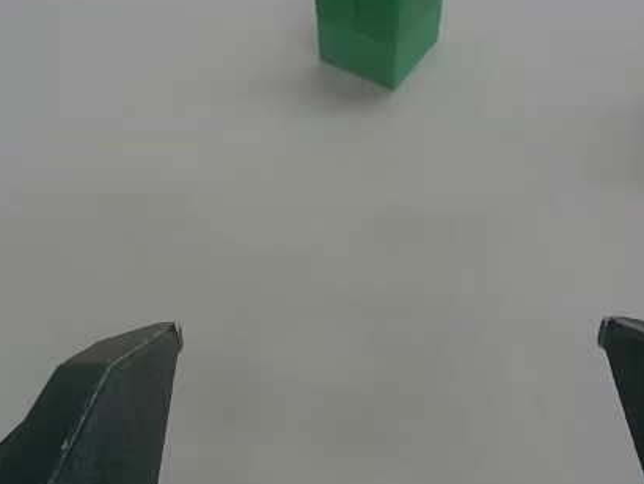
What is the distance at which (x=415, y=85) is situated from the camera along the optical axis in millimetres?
213

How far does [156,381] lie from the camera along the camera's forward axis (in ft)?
0.286

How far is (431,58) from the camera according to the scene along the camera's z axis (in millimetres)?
219

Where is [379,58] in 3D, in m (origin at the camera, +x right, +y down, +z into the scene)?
(0.019, -0.059, 0.207)

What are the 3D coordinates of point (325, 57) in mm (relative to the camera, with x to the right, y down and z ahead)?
(1, -63, 219)

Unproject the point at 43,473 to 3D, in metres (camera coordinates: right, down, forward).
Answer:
(-0.027, 0.022, 0.057)

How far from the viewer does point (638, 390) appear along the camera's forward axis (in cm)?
8.8

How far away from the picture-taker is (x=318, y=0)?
204 millimetres

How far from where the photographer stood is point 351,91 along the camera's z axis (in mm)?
216

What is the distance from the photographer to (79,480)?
0.061 meters

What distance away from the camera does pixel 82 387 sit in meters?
0.068

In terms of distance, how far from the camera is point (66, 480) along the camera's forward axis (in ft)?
0.191
